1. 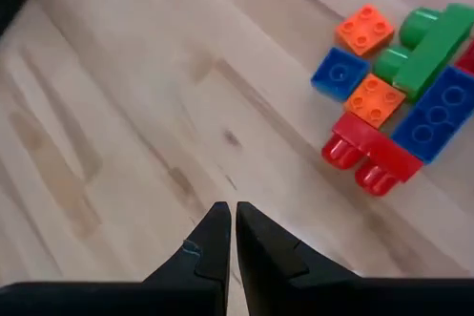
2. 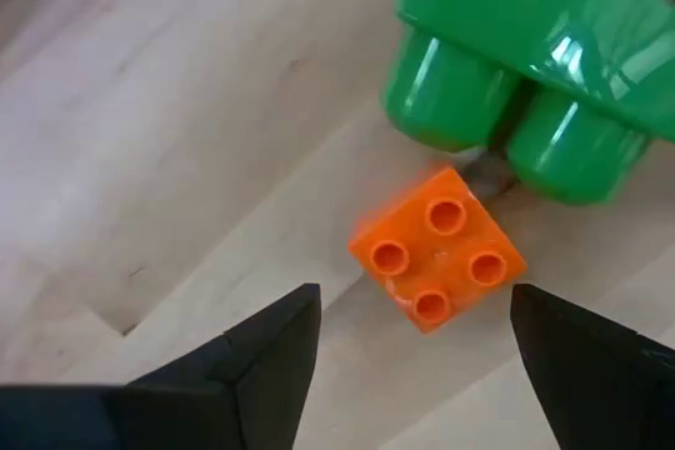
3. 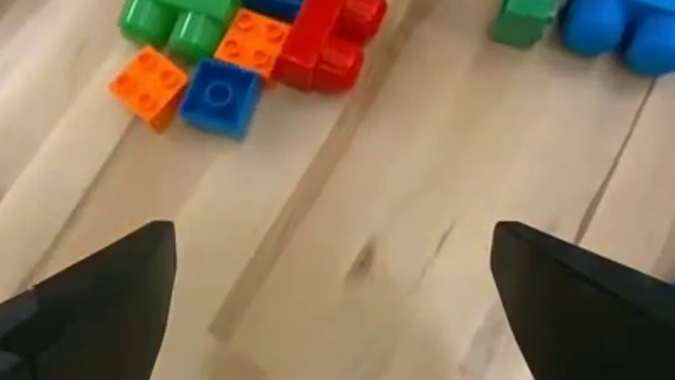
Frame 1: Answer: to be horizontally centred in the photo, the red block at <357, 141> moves left.
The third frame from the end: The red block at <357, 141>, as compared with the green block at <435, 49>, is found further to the left in the image.
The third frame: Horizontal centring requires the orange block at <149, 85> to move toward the right.
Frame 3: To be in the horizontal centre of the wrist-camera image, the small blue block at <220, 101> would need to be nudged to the right.
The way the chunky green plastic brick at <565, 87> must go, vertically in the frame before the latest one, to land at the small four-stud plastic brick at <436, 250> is down.
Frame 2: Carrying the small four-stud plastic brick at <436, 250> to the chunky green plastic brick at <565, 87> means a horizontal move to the right in the frame.
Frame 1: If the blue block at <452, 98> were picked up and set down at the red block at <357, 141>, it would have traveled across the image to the left.
